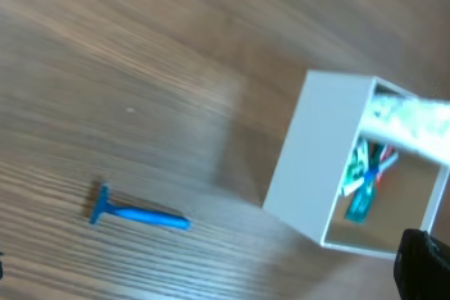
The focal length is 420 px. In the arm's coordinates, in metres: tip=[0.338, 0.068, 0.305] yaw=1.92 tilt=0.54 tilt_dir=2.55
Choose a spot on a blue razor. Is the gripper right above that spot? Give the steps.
Blue razor: at (150, 217)
Spot straight below the gripper: (43, 91)
Offset right in the image ≈ 0.098 m
Offset up in the image ≈ -0.135 m
Image right, in the arm's axes = (cos(yaw), sin(yaw)) = (cos(1.92), sin(1.92)) = (-0.342, 0.940)
Image up, in the arm's axes = (-sin(yaw), cos(yaw)) = (-0.940, -0.342)
Move = offset right · image right + offset up · image up = 0.098 · (-0.342, 0.940) + (-0.135) · (-0.940, -0.342) = (0.093, 0.138) m
New position = tip + move = (0.338, 0.068) + (0.093, 0.138) = (0.431, 0.206) m
Length of the move = √(0.093² + 0.138²) = 0.166 m
Lined up (within 0.02 m)? 0.166 ≥ 0.02, so no
